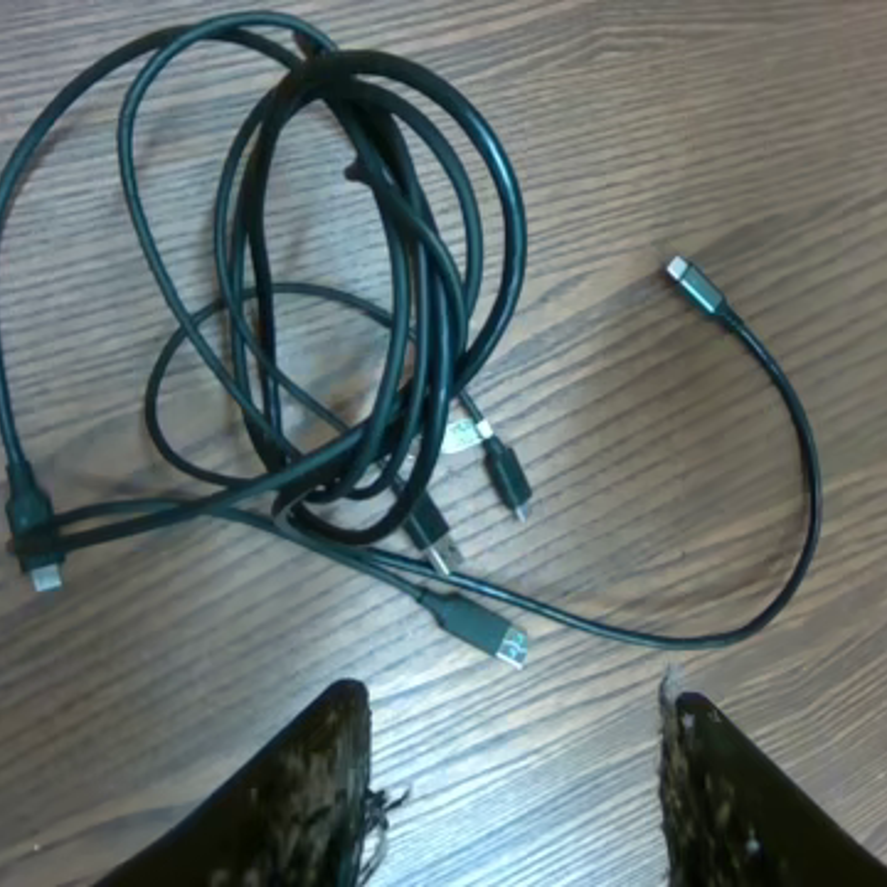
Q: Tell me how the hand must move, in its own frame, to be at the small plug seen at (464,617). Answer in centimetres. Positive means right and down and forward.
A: -2.4, 11.6, 16.8
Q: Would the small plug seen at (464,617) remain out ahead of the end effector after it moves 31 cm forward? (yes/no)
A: No
